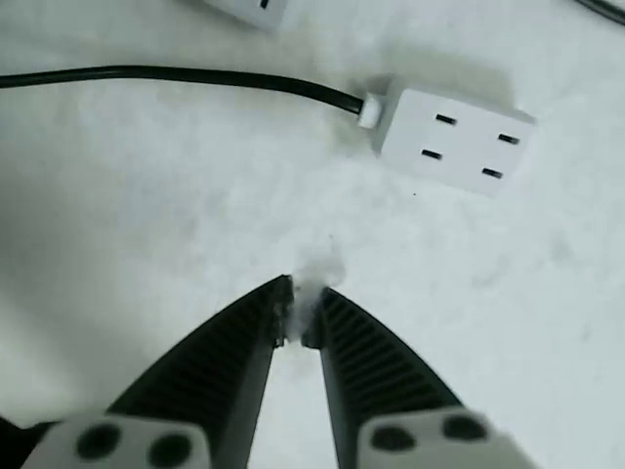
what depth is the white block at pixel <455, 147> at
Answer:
roughly 5.7 inches
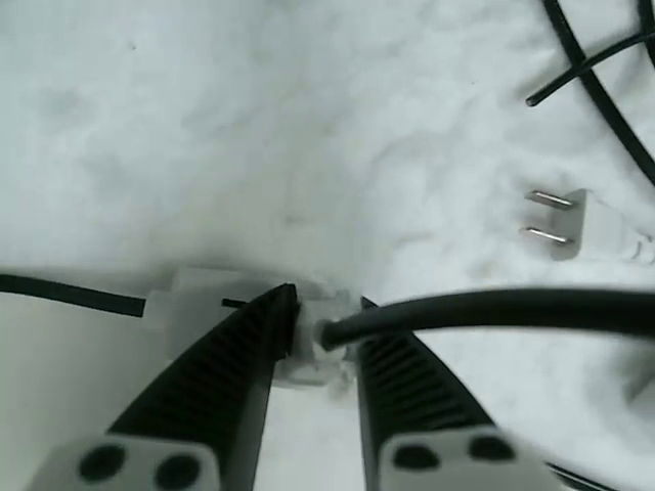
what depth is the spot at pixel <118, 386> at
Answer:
roughly 5.2 inches
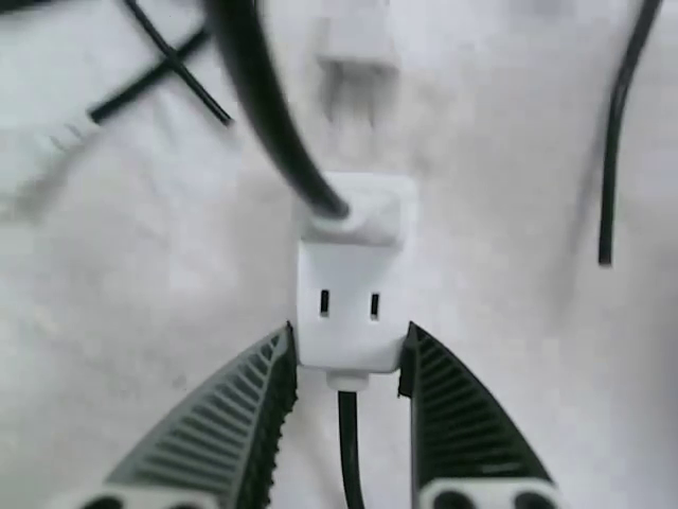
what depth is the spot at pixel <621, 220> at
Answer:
roughly 5.6 inches
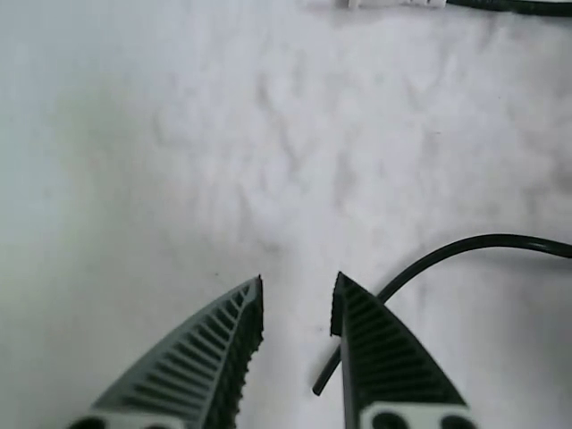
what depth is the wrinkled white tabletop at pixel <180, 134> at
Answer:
roughly 7.1 inches
